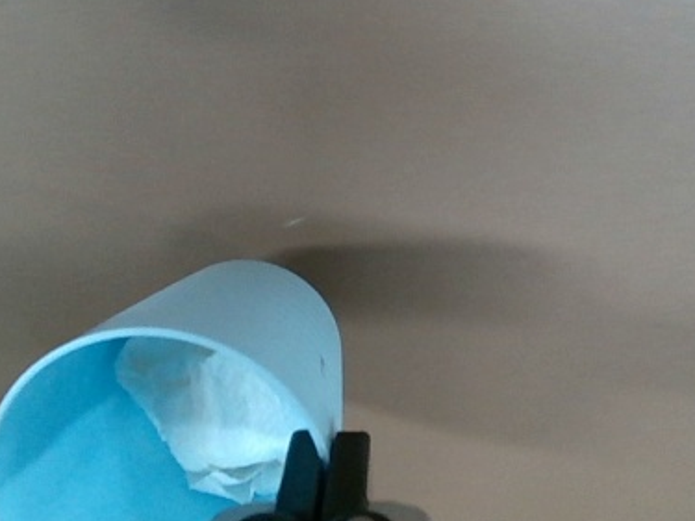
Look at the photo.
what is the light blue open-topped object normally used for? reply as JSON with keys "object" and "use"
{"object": "cup", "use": "holding drinks"}
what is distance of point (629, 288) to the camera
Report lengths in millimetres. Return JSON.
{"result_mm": 217}
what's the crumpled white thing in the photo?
It looks like a crumpled piece of tissue or paper towel.
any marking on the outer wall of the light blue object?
Yes, there's a small dark mark on its outer side, near the right edge.
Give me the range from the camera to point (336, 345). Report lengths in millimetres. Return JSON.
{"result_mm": 220}
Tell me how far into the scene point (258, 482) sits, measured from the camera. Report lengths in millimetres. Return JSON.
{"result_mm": 217}
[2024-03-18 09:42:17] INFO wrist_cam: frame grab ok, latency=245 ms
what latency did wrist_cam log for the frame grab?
245 ms
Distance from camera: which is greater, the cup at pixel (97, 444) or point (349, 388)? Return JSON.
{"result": "point (349, 388)"}
